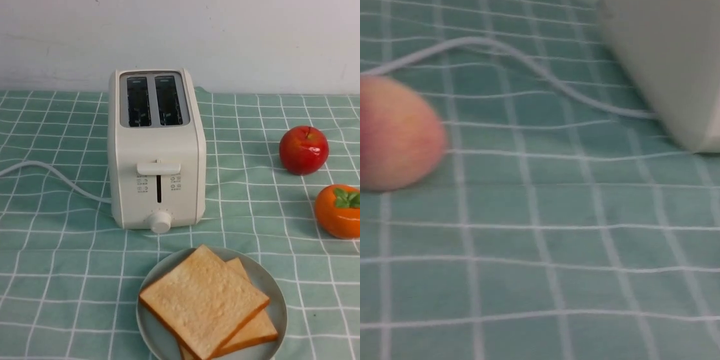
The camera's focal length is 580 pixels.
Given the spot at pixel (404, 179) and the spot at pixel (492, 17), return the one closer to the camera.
The spot at pixel (404, 179).

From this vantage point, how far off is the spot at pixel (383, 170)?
0.367 m.

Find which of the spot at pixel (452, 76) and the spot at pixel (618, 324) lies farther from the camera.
The spot at pixel (452, 76).

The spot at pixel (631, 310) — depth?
0.343 m.

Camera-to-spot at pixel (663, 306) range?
0.349 m.

